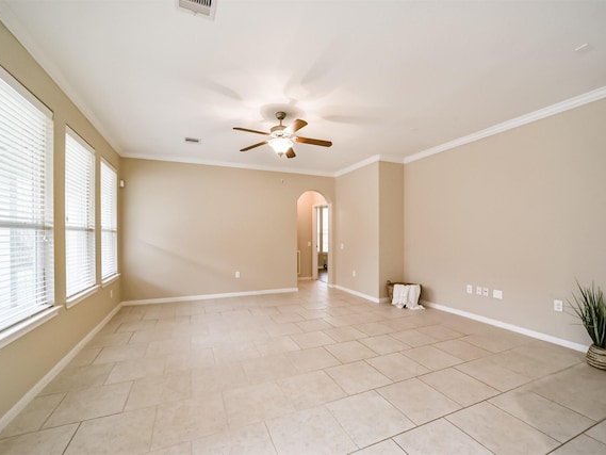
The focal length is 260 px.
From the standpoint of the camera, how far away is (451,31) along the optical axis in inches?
74.7

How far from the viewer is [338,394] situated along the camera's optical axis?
83.7 inches

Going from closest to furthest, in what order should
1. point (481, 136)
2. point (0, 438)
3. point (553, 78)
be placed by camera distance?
point (0, 438), point (553, 78), point (481, 136)

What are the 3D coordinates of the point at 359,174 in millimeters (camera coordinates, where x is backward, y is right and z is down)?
(-5531, 1166, -1111)

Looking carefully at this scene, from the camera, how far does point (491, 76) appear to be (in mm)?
2439

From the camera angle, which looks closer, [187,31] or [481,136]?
[187,31]

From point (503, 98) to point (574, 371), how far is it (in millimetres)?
2767

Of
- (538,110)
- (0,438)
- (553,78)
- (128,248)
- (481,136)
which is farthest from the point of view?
(128,248)

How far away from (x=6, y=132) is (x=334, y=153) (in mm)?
4074

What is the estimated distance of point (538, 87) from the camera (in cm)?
266

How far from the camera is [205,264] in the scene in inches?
204

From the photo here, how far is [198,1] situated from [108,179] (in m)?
3.52

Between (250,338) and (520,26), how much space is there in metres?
3.79

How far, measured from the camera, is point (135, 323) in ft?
12.3

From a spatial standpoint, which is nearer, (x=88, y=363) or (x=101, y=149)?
(x=88, y=363)

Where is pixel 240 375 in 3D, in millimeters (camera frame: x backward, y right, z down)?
(-2411, -579, 1354)

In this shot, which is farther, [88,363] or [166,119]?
[166,119]

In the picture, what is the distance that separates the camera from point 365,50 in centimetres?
210

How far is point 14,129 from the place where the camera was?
73.9 inches

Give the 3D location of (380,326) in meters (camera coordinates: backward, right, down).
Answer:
(-3.70, 1.07, 1.38)

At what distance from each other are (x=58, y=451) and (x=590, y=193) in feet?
16.3

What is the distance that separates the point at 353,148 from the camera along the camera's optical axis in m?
4.57

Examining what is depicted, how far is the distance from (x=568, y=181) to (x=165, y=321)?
5.42 m
